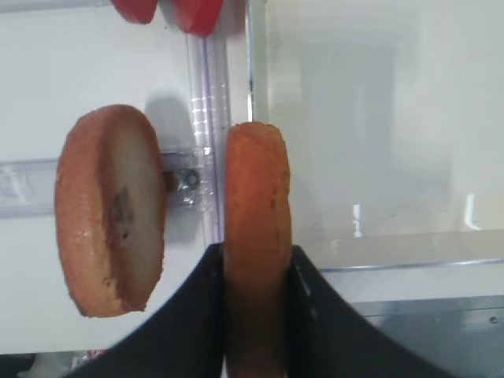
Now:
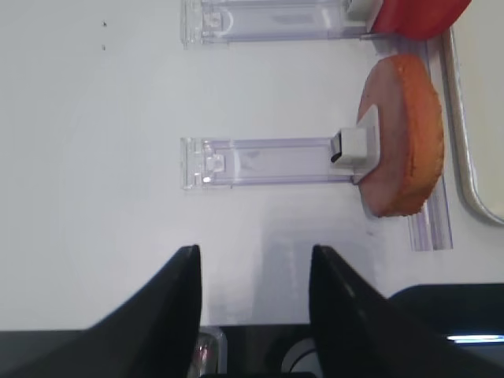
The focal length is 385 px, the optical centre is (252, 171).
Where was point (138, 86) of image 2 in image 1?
out of view
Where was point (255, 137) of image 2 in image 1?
[14, 157]
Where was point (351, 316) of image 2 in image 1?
on the gripper
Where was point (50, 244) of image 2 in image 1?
out of view
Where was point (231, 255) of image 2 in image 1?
[11, 290]
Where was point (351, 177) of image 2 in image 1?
hidden
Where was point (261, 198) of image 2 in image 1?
[33, 230]
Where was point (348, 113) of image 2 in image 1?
hidden
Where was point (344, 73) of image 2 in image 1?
[121, 63]
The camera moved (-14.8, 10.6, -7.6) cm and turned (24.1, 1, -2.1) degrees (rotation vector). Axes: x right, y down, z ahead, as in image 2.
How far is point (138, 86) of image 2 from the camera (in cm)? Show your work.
Match in image 1: out of view, so can't triangulate
Depth by eye ~ 29.7 cm
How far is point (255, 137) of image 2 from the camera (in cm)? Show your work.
Match in image 1: (14, 157)
Lens distortion: small
With the camera's turn undone = (14, 157) rotated by (-24.1, -1, 2.1) degrees = (-16, 317)
Disparity in x = -16 - 255 = -271 px
Pixels from centre = -16 - 252 = -268 px
Depth = (focal length * move right - pixels from centre * move ahead) / disparity = (385 * (-14.8) - (-268) * (-7.6)) / (-271) = (-5698 - 2036.8) / (-271) = -7734.8 / (-271) = 28.5 cm
